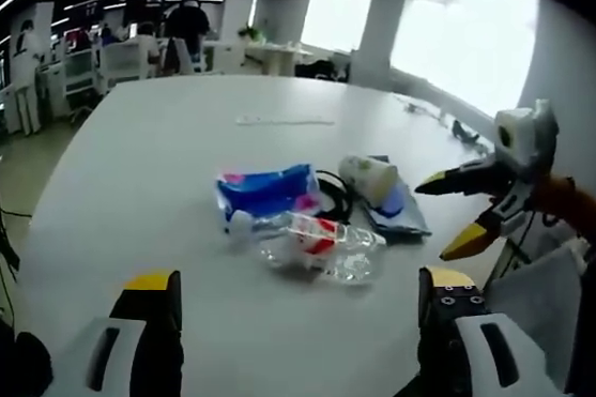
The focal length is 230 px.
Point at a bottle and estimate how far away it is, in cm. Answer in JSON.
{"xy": [336, 249], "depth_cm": 22.2}
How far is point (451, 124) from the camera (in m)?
1.202
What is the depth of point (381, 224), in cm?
31.7
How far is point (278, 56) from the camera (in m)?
3.422
